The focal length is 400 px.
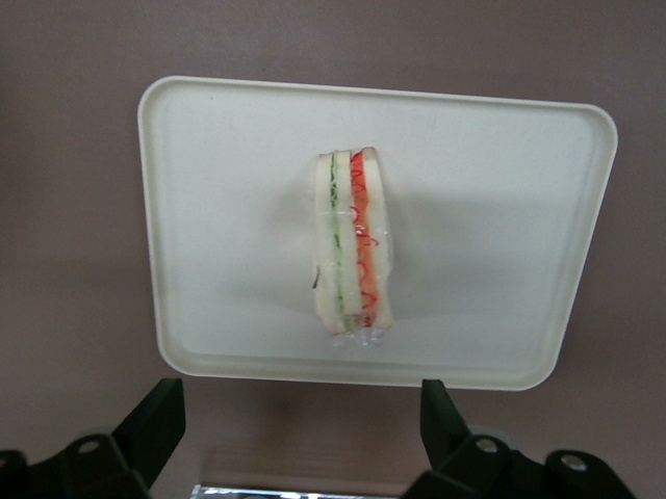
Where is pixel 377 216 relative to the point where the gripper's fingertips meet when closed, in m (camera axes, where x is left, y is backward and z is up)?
(-0.043, -0.138, 0.081)

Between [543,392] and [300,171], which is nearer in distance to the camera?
[300,171]

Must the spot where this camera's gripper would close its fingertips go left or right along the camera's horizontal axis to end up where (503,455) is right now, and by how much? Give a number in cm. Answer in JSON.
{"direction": "right", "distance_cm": 5.4}

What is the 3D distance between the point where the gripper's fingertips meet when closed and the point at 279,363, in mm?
239

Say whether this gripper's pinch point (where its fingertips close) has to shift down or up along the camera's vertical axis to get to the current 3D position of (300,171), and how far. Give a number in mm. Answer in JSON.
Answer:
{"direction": "up", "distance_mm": 121}

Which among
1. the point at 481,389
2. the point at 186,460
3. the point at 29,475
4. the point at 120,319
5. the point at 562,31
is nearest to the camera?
the point at 29,475

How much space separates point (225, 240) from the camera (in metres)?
0.35

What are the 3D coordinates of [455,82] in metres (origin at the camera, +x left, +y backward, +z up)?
(-0.092, -0.309, 0.133)

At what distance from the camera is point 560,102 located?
312mm

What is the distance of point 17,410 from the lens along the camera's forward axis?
0.41m

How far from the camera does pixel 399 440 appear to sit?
1.398ft

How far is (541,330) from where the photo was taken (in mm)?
381

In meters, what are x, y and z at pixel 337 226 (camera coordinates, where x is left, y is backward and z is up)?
(-0.001, -0.297, 0.021)

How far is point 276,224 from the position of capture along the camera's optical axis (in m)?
0.35

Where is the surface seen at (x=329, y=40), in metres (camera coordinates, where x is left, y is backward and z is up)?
(0.005, -0.300, 0.161)

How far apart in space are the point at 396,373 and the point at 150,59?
34.5 cm

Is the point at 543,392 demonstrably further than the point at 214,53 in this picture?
Yes

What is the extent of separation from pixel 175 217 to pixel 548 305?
0.34m

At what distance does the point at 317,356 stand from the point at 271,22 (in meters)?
0.29

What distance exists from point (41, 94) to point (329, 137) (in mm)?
227

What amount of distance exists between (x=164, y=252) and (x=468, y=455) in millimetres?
318

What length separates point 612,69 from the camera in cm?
30.5

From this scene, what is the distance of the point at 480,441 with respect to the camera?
10.4 centimetres

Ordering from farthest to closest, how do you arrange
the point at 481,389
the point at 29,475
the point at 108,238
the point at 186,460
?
the point at 186,460, the point at 481,389, the point at 108,238, the point at 29,475

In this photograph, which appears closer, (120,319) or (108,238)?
(108,238)

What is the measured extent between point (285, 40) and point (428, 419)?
28.0 centimetres

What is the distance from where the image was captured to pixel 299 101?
31.4 centimetres
